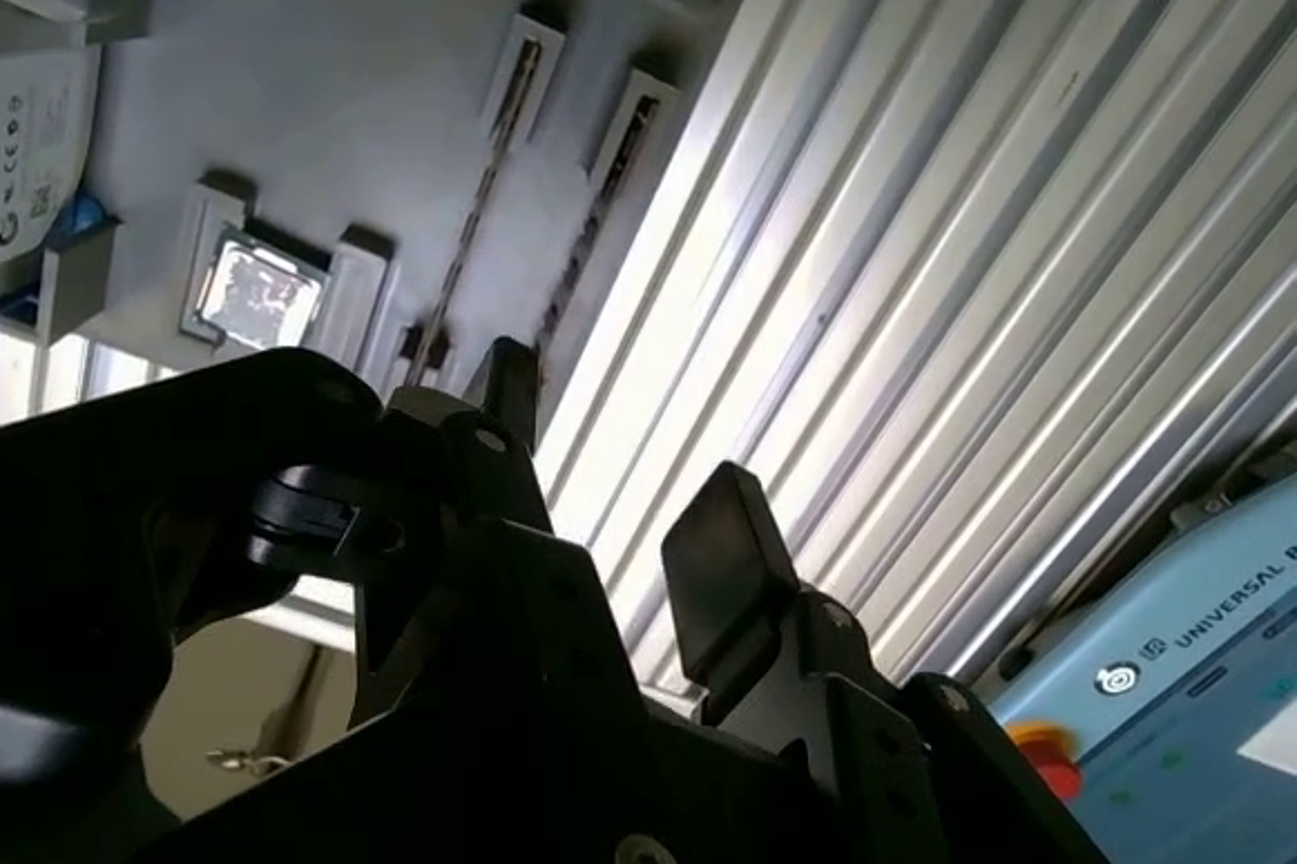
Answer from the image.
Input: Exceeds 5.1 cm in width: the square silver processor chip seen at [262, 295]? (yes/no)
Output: No
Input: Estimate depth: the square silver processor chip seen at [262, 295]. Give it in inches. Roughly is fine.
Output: About 11 in
